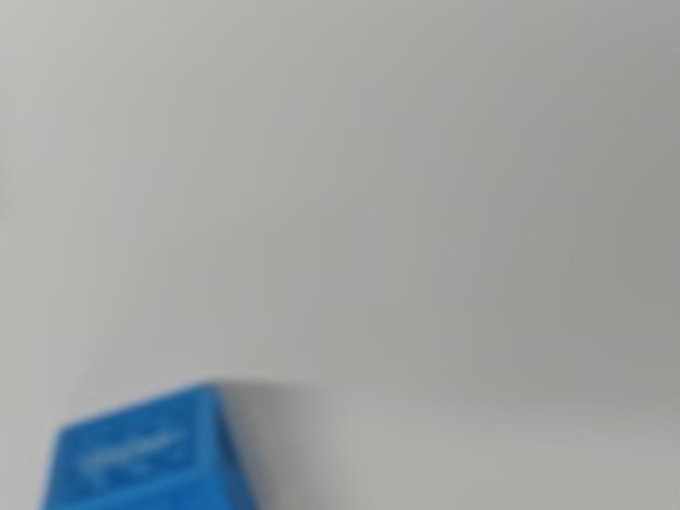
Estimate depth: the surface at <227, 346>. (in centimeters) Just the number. 41
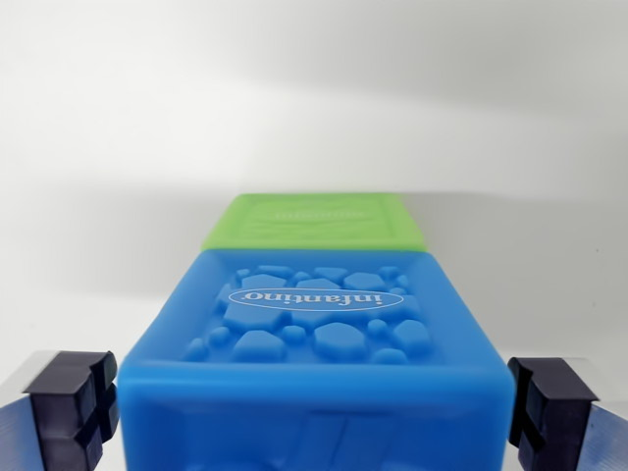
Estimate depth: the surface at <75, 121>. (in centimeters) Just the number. 16
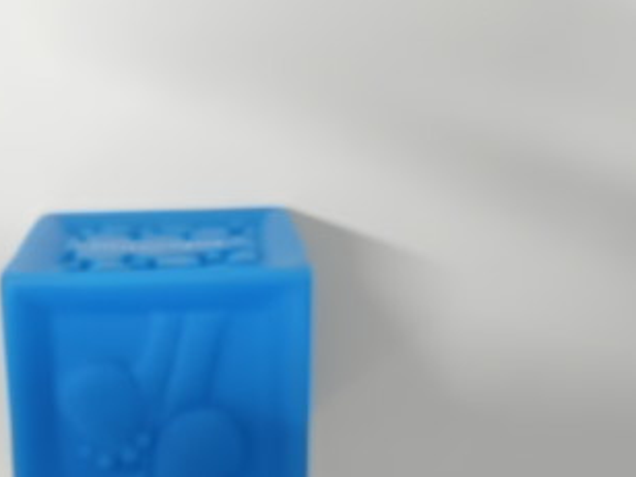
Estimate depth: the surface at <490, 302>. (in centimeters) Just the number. 24
